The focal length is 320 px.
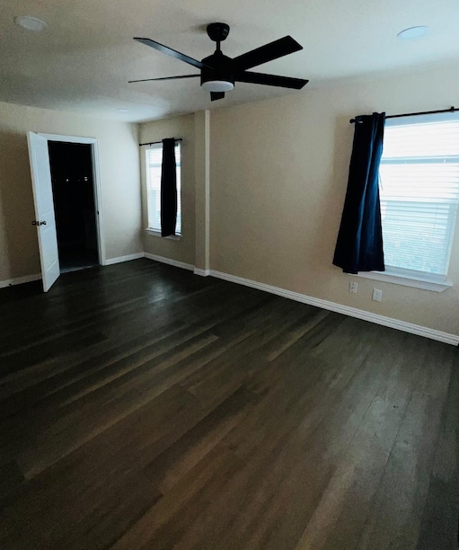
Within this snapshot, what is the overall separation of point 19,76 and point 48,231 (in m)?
2.00

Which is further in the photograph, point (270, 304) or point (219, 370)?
point (270, 304)

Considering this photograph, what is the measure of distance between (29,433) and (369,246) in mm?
3347

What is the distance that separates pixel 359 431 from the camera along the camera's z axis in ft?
6.69

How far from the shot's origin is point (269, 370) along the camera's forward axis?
8.60 ft

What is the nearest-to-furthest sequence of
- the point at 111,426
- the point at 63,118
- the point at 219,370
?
the point at 111,426, the point at 219,370, the point at 63,118

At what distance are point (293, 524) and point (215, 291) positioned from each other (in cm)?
313

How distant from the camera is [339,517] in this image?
4.91 ft

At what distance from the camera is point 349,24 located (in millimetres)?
2158

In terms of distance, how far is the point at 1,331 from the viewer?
3.09 meters

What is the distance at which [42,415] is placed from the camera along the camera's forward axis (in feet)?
6.59

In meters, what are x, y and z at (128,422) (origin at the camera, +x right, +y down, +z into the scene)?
(-0.65, 0.95, 1.99)

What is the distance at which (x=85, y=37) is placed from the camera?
87.9 inches

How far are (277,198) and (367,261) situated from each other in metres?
1.36

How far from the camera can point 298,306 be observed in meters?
3.97

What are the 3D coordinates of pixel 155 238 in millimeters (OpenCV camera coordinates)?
(-1397, -677, 5913)

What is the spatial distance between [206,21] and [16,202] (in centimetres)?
371

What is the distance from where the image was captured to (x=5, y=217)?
14.0 feet

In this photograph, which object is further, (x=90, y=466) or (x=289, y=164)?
(x=289, y=164)

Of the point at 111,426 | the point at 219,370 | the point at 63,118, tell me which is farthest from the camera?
the point at 63,118

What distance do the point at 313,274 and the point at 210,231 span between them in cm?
179

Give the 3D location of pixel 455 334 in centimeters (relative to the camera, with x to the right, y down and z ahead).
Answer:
(214, 57, 316)

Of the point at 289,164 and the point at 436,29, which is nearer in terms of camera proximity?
the point at 436,29
